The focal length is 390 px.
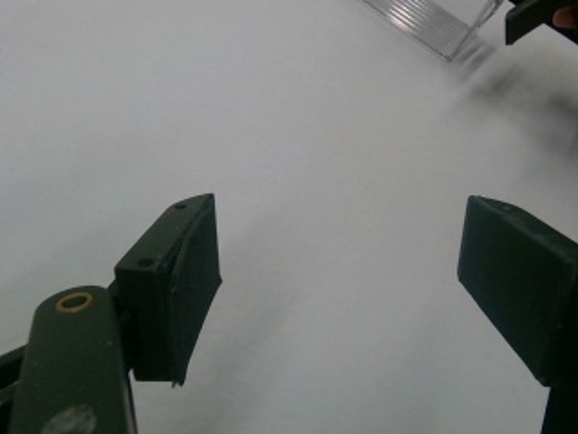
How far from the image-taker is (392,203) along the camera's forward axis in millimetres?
225

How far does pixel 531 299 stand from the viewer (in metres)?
0.08

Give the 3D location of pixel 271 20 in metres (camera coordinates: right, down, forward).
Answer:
(-0.013, -0.147, 0.293)

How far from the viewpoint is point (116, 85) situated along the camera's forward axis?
0.21 meters

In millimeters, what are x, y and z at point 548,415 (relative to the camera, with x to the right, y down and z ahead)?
(123, 94, 181)

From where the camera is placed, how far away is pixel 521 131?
1.039ft

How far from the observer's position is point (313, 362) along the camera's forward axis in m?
0.16

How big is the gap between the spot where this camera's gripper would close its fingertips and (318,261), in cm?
8.0

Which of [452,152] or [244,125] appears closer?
[244,125]

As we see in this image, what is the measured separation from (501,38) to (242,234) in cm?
38.3

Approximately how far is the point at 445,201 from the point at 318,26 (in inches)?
6.82

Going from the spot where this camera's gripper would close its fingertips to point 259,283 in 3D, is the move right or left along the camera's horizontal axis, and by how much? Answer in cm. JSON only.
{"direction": "left", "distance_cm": 2.6}

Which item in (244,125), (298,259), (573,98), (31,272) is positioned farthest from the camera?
(573,98)

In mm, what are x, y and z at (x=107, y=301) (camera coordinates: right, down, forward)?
(-32, 15, 70)

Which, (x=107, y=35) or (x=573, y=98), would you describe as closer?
(x=107, y=35)

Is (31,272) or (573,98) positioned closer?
(31,272)

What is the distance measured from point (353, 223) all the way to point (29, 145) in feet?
0.52

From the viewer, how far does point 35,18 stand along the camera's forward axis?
222 mm

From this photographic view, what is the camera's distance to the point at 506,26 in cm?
30.3

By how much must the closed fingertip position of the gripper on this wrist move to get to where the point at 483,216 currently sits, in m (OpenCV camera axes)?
(0.038, -0.002, -0.010)

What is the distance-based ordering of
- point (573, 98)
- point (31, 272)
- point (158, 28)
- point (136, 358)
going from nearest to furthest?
point (136, 358), point (31, 272), point (158, 28), point (573, 98)

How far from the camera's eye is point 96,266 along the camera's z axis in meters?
0.16

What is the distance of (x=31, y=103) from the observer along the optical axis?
7.49 inches

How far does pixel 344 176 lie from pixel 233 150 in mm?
64

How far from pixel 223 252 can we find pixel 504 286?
11.8 centimetres

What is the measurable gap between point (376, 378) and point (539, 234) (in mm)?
107

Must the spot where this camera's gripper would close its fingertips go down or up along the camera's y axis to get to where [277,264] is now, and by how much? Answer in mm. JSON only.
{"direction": "down", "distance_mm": 20}
